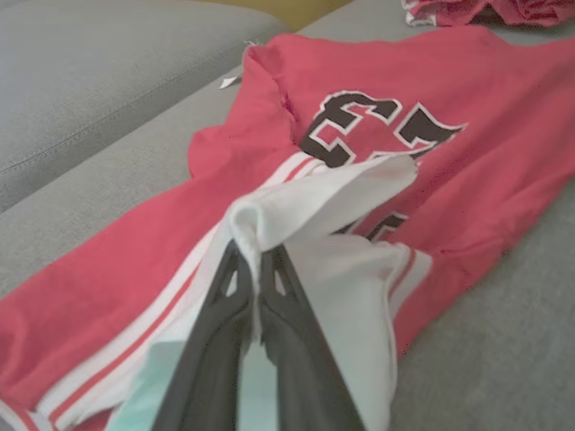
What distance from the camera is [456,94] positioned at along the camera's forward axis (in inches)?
9.70

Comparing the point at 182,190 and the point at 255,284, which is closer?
the point at 255,284

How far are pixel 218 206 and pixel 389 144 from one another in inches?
4.36

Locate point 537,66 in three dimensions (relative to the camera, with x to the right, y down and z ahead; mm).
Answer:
(164, -98, 256)

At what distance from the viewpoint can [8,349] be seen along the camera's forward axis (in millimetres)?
135

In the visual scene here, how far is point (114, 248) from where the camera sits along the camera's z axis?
0.577 feet

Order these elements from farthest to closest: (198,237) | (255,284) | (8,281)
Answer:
(8,281), (198,237), (255,284)

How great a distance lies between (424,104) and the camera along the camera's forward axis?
23.8 cm

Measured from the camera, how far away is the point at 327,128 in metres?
0.220

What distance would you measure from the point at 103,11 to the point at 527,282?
891mm

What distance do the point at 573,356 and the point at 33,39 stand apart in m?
0.871

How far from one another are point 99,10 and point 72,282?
83.5 centimetres

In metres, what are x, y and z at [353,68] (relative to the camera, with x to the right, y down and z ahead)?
(0.051, -0.116, 0.298)

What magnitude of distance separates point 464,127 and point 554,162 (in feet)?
0.158

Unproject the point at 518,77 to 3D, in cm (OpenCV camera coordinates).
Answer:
(15.0, -9.1, 25.4)

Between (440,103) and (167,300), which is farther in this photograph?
(440,103)

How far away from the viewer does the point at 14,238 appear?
0.782ft

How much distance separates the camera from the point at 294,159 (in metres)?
0.194

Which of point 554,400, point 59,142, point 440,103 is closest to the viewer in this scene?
point 554,400

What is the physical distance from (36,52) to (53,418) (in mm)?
681

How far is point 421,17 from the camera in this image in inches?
14.91

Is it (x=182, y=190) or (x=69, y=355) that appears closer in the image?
(x=69, y=355)

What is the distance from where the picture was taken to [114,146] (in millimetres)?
318
